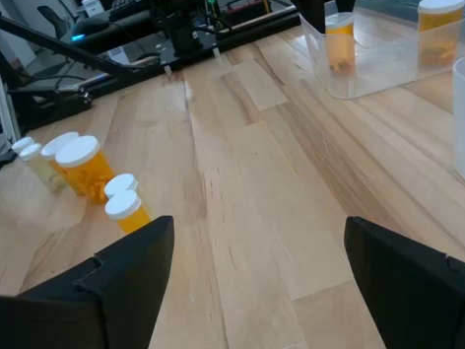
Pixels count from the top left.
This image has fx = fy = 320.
Of two statements, 'the small bottle at <31, 157> is left of the centre' and 'the small bottle at <31, 157> is right of the centre', which is false, the second or the first?

The second

Which way should a virtual pan shift the view, right or left, so that the round white cap at <81, 148> drifts toward the centre?

Left

